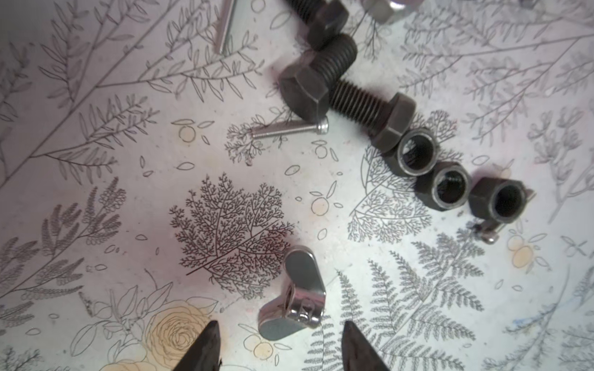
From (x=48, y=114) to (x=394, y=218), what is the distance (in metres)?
0.167

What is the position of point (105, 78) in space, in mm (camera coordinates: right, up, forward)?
(-83, 43, 101)

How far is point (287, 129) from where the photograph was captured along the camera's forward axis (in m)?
0.112

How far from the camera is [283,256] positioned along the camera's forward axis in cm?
12.0

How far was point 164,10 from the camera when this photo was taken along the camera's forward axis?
101 millimetres

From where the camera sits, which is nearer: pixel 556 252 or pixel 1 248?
pixel 1 248

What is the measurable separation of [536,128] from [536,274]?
76 mm

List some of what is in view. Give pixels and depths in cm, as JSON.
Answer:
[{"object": "grey wing nut", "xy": [292, 297], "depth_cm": 11.5}, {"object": "thin silver screw", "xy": [290, 128], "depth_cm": 11.2}]

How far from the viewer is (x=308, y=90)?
9.7cm

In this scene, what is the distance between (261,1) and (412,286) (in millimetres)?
151

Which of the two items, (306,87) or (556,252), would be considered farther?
(556,252)

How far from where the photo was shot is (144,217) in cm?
11.0

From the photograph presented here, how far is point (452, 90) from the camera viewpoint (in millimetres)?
122

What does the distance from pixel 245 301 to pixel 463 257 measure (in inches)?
4.73

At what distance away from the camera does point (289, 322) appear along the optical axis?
0.392 ft

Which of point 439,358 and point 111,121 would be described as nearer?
point 111,121

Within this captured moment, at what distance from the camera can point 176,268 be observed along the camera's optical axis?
11.4cm

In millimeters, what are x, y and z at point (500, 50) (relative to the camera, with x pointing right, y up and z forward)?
(98, 61, 123)
